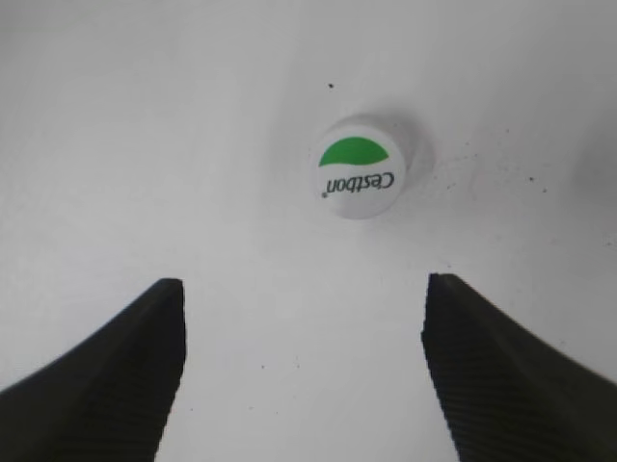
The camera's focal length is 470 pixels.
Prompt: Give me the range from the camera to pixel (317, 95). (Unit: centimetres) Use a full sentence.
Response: The camera sees pixel (317, 95) at a depth of 15.0 centimetres.

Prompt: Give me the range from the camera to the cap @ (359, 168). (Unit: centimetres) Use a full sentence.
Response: The camera sees the cap @ (359, 168) at a depth of 14.7 centimetres.

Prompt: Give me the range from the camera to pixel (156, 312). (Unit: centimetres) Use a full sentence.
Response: The camera sees pixel (156, 312) at a depth of 10.0 centimetres.

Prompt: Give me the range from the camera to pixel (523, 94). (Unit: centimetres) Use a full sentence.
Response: The camera sees pixel (523, 94) at a depth of 13.9 centimetres.

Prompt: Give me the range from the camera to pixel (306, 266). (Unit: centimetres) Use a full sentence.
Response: The camera sees pixel (306, 266) at a depth of 17.0 centimetres.

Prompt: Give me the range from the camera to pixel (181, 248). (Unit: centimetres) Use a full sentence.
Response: The camera sees pixel (181, 248) at a depth of 17.7 centimetres.

